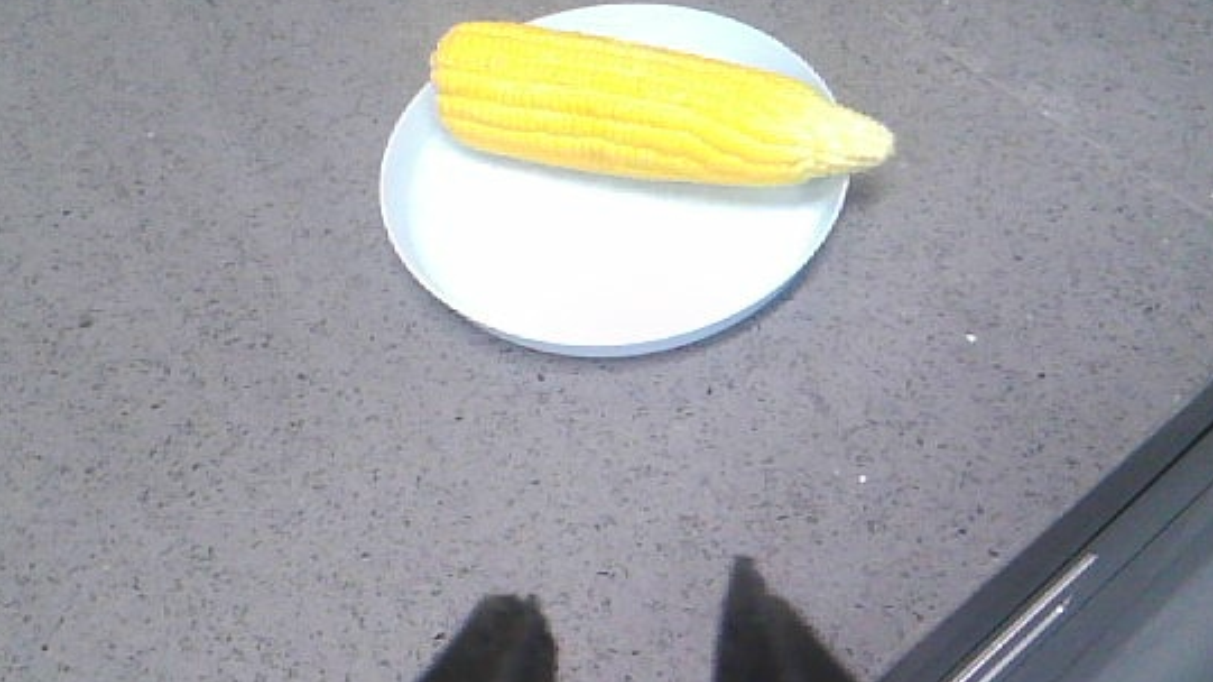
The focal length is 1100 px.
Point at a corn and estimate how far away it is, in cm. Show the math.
Position in the image: (584, 102)
Edges: (433, 78), (891, 150)
Apparent size = √((891 − 433)² + (150 − 78)²) = 464 px
Physical size ≈ 17.6 cm
Depth = focal length × physical size ÷ apparent size = 1100 × 17.6 ÷ 464 = 41.7 cm
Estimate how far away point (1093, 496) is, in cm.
35.8
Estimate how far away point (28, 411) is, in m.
0.404
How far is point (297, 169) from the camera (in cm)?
46.4
